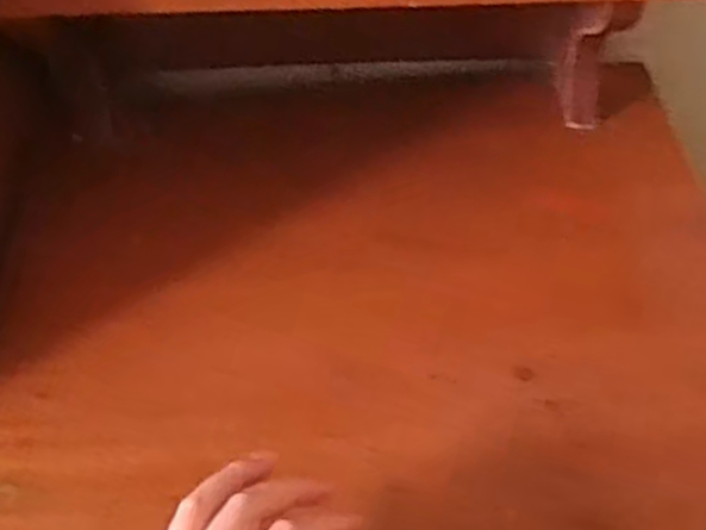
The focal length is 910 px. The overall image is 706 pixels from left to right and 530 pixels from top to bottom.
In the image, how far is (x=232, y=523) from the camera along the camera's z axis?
404 millimetres

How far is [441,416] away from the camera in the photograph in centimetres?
52.9

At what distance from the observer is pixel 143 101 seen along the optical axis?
27.08 inches

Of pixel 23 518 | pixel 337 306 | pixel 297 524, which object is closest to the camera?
pixel 297 524

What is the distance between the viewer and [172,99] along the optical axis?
69.8cm

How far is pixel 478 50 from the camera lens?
73.4cm

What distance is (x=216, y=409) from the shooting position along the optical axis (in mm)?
544

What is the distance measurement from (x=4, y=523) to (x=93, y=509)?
1.76 inches

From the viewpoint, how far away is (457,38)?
733 mm

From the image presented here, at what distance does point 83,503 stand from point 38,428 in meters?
0.055

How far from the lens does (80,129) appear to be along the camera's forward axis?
2.144 feet

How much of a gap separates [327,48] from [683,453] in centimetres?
42.6

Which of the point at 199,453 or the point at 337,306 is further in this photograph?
the point at 337,306

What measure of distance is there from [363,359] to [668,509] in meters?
0.195

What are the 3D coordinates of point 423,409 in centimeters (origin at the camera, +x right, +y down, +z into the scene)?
(4.2, 8.3, 53.3)

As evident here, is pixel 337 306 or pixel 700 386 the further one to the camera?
pixel 337 306

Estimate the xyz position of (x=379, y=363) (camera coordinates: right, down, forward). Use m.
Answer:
(0.017, 0.059, 0.557)

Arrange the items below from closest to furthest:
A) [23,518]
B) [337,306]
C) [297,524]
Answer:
[297,524] → [23,518] → [337,306]

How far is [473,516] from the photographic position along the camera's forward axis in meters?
0.484

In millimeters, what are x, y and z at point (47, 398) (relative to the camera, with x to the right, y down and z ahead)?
(-177, 77, 546)

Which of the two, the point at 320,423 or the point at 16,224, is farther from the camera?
the point at 16,224

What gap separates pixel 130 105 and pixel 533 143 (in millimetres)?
302

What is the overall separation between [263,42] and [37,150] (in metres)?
0.200
